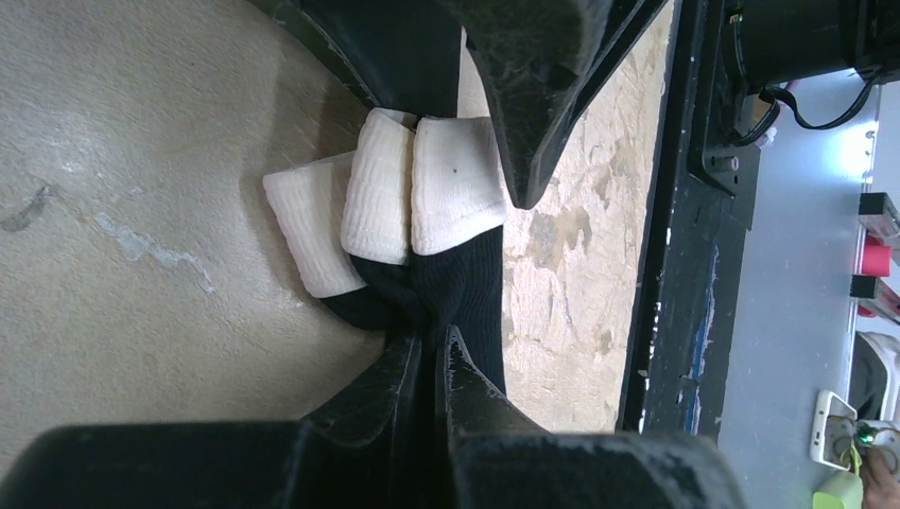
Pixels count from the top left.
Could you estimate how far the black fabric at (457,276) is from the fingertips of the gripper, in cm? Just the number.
2.6
